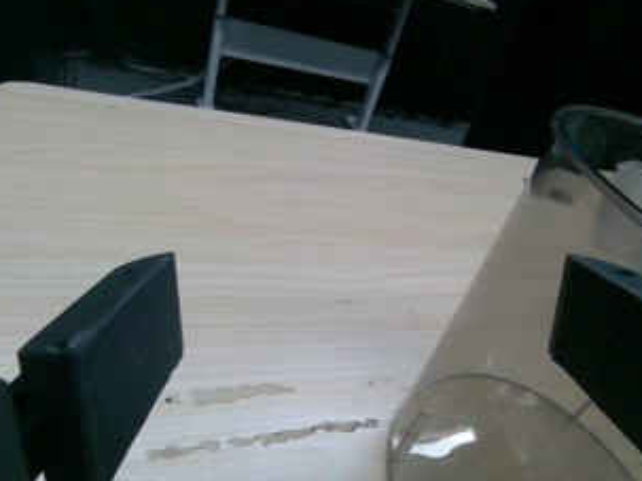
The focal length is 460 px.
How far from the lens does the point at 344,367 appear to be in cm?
25.1

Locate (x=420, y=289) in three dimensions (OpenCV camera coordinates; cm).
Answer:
(7.2, 3.5, 32.9)

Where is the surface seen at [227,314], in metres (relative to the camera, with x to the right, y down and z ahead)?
(-0.052, 0.042, 0.258)

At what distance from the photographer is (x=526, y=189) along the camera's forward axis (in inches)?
5.60

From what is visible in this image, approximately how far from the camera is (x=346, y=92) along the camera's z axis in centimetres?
250.0

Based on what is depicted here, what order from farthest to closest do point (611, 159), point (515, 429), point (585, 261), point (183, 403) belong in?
point (183, 403)
point (611, 159)
point (515, 429)
point (585, 261)

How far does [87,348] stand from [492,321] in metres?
0.12

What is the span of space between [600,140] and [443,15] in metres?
2.46

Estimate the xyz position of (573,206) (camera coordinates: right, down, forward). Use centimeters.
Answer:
(6.4, -0.9, 11.6)

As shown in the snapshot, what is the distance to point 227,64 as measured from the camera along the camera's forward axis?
2242mm

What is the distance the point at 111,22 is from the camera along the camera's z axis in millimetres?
2005

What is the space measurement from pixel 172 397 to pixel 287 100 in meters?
2.33

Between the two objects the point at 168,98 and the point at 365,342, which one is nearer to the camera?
the point at 365,342

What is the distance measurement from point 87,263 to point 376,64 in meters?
2.07

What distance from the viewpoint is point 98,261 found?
0.26m

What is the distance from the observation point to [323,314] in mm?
279

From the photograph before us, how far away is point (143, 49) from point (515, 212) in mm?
2315

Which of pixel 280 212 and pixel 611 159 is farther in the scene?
pixel 280 212

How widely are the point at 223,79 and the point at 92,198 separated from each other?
215.9 centimetres

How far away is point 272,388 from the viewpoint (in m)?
0.23

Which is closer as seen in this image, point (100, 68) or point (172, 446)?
point (172, 446)

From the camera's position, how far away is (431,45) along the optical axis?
2404mm

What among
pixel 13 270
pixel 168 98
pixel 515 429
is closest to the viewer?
pixel 515 429
